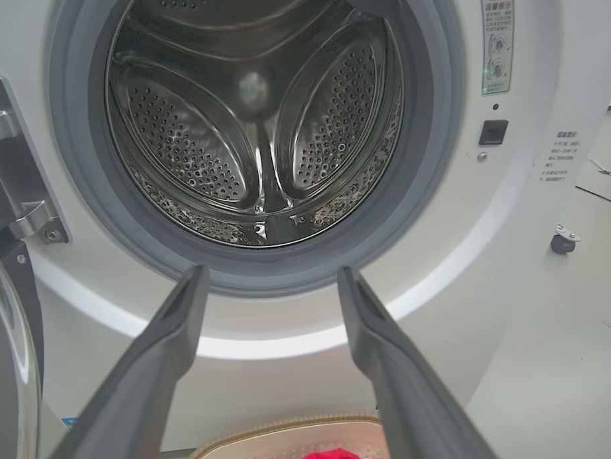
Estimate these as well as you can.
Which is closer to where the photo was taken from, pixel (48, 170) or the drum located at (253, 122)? pixel (48, 170)
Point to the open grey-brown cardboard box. No open grey-brown cardboard box in view, so I can't say.
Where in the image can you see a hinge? (6, 162)
